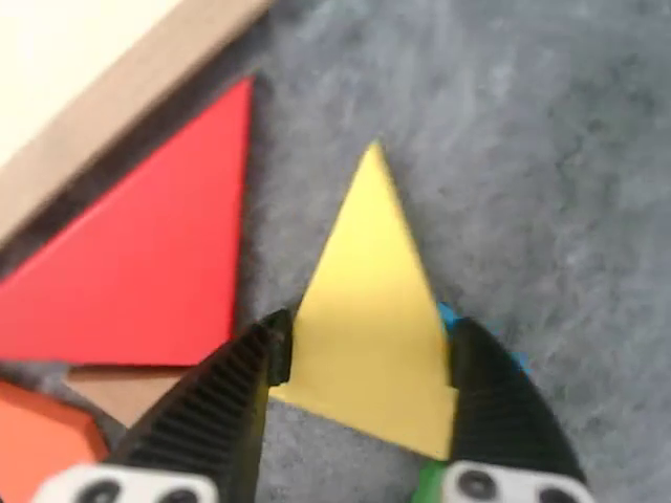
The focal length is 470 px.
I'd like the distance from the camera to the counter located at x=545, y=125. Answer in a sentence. The estimated depth of the counter located at x=545, y=125 from the camera is 116 millimeters.
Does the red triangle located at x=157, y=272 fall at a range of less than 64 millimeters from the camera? no
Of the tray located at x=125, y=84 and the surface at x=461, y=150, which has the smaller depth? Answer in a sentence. Of the tray located at x=125, y=84 and the surface at x=461, y=150, the lower depth value goes to the tray located at x=125, y=84.
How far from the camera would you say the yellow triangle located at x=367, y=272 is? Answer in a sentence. From where the picture was taken, the yellow triangle located at x=367, y=272 is about 114 millimeters away.
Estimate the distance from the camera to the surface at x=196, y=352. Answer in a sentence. The photo places the surface at x=196, y=352 at a depth of 116 millimeters.
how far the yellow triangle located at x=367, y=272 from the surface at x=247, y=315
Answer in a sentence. Measured point to point, the yellow triangle located at x=367, y=272 and the surface at x=247, y=315 are 34 millimeters apart.
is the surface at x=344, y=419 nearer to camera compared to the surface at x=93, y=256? no
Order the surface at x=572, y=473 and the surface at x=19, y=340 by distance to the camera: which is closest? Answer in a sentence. Of the surface at x=19, y=340 and the surface at x=572, y=473, the one nearer the lens is the surface at x=572, y=473.
